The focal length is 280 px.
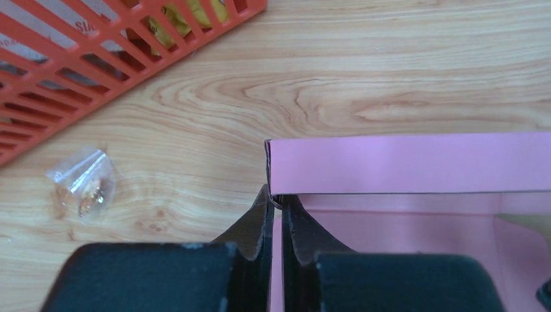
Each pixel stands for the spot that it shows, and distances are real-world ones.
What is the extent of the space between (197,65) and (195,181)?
93mm

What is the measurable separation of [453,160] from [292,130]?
11.4cm

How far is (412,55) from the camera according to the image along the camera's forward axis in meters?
0.192

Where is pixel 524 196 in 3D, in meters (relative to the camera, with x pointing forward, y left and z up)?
(0.161, -0.142, -0.022)

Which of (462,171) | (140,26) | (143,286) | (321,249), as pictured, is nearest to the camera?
(143,286)

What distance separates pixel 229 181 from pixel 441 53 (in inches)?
6.68

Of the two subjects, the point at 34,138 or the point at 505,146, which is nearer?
the point at 505,146

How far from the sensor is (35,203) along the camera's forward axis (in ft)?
0.750

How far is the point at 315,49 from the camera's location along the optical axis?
0.677 feet

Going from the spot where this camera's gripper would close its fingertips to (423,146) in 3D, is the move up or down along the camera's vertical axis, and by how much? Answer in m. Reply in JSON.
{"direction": "up", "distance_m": 0.022}

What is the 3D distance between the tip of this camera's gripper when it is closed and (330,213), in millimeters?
45

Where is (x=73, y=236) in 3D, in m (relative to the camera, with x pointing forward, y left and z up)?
(0.216, 0.162, -0.061)

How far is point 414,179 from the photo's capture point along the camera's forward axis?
3.92 inches

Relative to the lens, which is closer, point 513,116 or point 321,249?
point 321,249

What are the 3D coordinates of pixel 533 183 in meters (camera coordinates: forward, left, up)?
(0.096, -0.087, -0.009)

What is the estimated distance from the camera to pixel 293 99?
203 millimetres

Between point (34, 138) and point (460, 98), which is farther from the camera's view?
point (34, 138)

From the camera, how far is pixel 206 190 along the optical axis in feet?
0.664

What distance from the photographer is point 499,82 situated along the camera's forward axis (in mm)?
178

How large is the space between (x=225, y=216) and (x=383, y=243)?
0.105m

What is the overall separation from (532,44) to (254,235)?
0.216 metres

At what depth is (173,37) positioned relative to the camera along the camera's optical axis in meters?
0.189

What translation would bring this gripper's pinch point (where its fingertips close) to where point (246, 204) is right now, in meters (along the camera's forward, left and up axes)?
(0.045, 0.022, -0.014)

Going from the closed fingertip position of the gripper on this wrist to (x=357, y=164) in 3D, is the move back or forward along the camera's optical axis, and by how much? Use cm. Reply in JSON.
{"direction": "back", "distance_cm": 4.6}

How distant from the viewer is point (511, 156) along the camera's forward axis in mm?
99

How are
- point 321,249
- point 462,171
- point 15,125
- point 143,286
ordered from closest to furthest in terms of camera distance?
point 143,286 → point 321,249 → point 462,171 → point 15,125

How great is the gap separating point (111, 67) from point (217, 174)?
0.105 meters
